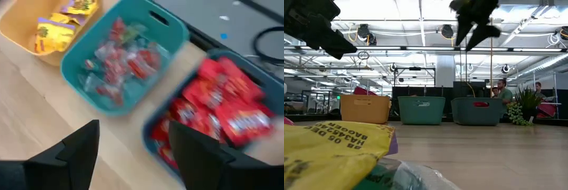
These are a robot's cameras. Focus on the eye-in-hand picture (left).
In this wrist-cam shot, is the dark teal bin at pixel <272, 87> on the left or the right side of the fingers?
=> right
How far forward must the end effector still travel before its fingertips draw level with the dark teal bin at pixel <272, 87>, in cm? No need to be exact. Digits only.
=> 15
